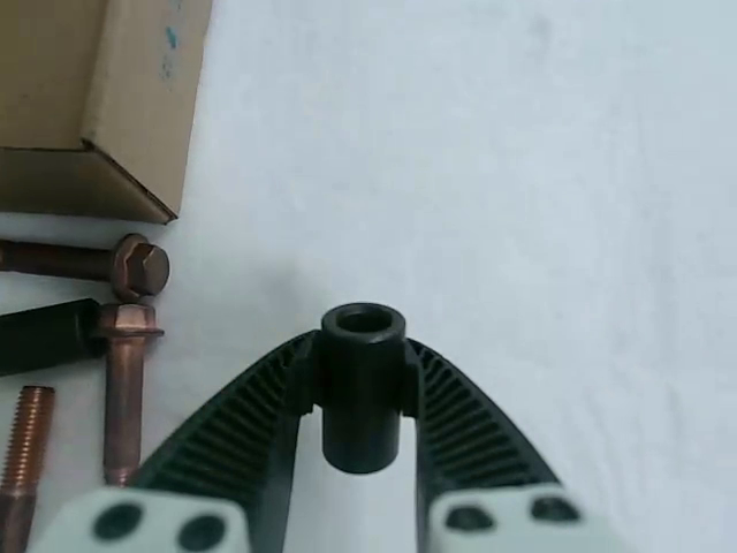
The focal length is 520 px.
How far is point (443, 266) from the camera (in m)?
0.166
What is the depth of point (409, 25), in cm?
18.2
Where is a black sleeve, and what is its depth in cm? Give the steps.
Location: (361, 410)
Edge pixels: (361, 474), (366, 303)
Apparent size = sqrt((366 - 361)^2 + (474 - 303)^2) = 171 px
True size ≈ 4.2 cm
Depth = focal length * true size / apparent size = 520 * 4.2 / 171 = 12.8 cm
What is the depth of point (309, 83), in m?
0.178
